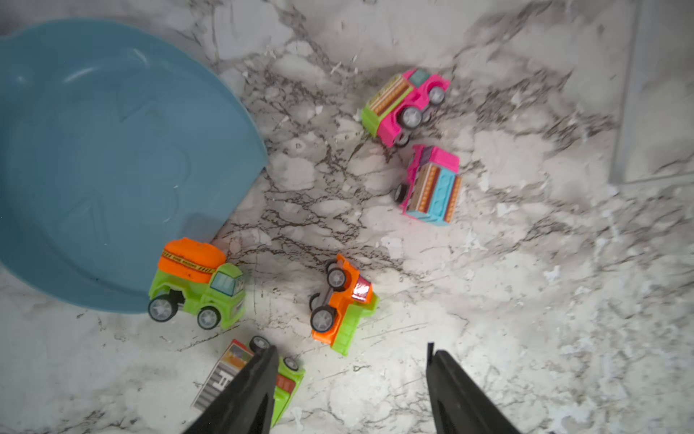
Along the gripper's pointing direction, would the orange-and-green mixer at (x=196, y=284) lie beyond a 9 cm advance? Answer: No
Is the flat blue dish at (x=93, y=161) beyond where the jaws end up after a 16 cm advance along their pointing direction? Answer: No
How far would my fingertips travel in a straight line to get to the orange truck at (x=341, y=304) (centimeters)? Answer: 5 cm
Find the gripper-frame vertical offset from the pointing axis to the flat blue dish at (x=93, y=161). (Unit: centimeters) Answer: Up: 5 cm
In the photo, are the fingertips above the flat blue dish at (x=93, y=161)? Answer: No
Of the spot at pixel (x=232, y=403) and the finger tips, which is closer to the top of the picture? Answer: The finger tips
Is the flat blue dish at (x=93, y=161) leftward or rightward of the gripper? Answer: Left
